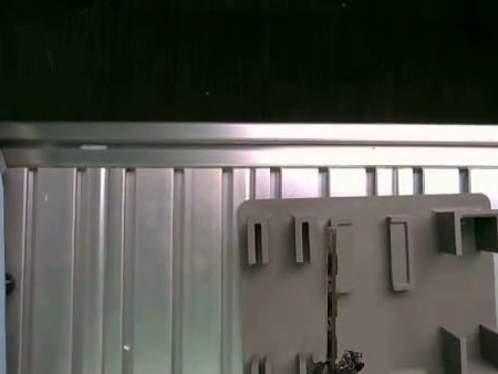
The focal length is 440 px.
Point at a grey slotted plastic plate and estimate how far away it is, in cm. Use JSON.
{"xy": [422, 313], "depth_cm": 35.4}
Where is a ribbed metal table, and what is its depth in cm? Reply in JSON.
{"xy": [151, 290], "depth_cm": 35.3}
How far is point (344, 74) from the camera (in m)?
1.169
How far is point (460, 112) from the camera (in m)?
1.180
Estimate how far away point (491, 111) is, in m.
1.187
